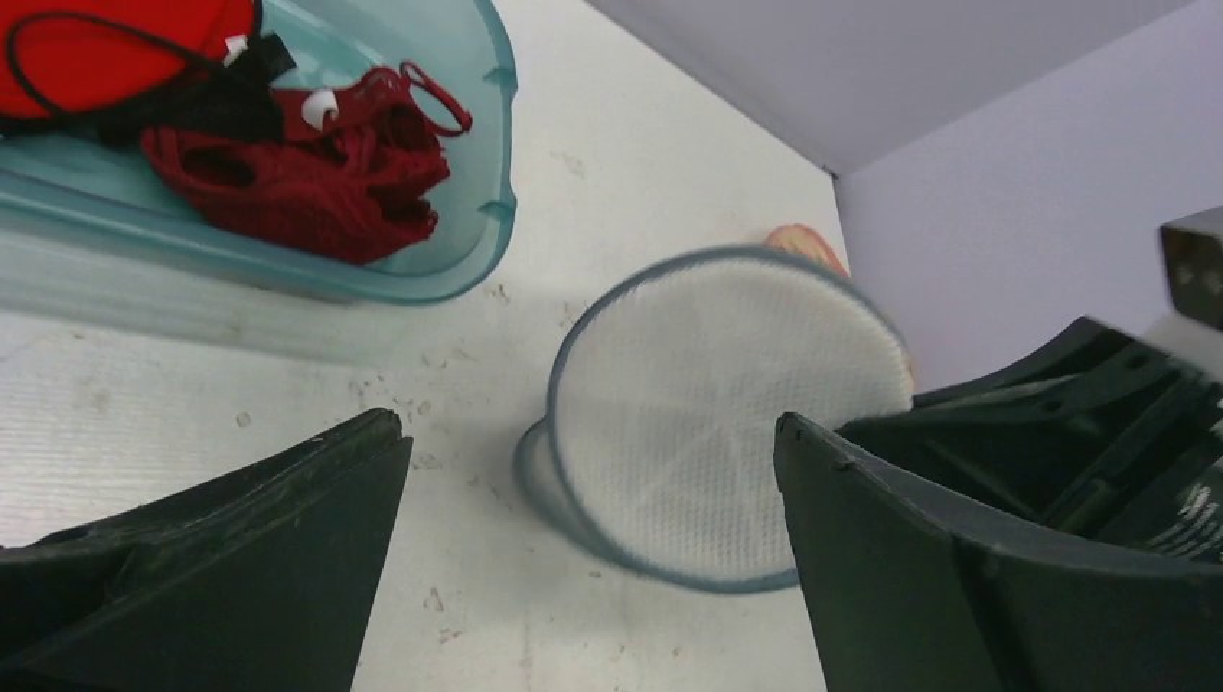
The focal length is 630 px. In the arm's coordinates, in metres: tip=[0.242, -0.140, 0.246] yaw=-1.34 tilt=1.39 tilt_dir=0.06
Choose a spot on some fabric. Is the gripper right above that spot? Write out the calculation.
Fabric: pixel (320, 191)
Spot straight below the gripper: (273, 531)
Offset right in the image ≈ -0.039 m (measured in the arm's xy plane; from this camera angle, the point appears right of the landing spot)
Offset up in the image ≈ 0.130 m
Image right, in the arm's axes = (cos(yaw), sin(yaw)) = (cos(-1.34), sin(-1.34)) = (0.229, -0.973)
Image up, in the arm's axes = (-sin(yaw), cos(yaw)) = (0.973, 0.229)
Move = offset right × image right + offset up × image up = -0.039 × (0.229, -0.973) + 0.130 × (0.973, 0.229) = (0.118, 0.068) m
New position = tip + move = (0.242, -0.140) + (0.118, 0.068) = (0.360, -0.072) m
Distance to move = √(0.118² + 0.068²) = 0.136 m
Lined up (within 0.02 m)? 0.136 ≥ 0.02, so no
